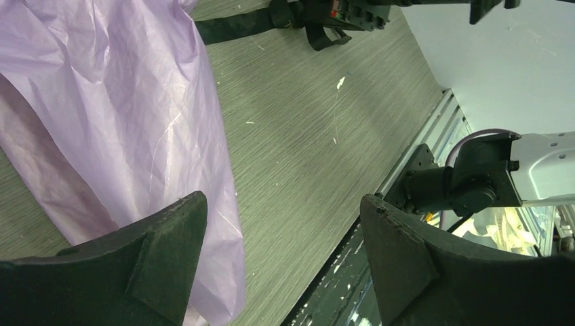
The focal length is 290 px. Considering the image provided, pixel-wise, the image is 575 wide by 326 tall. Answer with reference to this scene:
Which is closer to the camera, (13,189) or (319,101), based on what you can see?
(13,189)

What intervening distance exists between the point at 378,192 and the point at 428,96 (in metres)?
0.27

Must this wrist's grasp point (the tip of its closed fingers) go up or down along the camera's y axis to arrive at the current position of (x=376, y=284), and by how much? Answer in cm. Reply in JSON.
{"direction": "down", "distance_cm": 3.2}

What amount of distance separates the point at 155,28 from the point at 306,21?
20.8 cm

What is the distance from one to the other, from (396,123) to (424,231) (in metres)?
0.42

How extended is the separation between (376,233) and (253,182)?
190 mm

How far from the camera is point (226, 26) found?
1.023ft

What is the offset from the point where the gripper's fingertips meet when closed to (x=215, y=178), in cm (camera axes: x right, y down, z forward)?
(-5.5, -0.7, 8.3)

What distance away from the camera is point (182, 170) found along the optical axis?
0.657ft

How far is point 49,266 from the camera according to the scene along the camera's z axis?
0.05 meters

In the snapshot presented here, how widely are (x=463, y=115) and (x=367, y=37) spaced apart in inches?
12.83

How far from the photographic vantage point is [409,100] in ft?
1.70

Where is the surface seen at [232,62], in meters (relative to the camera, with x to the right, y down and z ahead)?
(-0.058, -0.107, 0.308)

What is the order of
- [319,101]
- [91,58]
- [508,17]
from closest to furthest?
[91,58], [319,101], [508,17]

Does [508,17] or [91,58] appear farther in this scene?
[508,17]

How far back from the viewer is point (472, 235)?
0.54 m

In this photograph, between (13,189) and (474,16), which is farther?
(474,16)

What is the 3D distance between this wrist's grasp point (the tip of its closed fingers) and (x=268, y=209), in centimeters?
15.4

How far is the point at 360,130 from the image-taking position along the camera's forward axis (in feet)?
1.36

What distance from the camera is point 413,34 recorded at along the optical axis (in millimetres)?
577

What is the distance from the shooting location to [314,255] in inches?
12.74

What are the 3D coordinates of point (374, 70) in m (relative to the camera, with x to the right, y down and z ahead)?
(0.140, -0.151, 0.467)

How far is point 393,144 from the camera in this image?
0.46 metres

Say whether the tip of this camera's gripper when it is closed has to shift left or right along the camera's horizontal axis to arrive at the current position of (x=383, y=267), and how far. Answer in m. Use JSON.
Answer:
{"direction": "right", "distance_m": 0.039}

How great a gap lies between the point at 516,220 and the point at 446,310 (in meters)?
0.77

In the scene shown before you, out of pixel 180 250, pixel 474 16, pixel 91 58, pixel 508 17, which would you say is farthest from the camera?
pixel 508 17

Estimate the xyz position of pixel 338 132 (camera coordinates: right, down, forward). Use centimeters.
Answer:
(6.7, -4.2, 38.7)
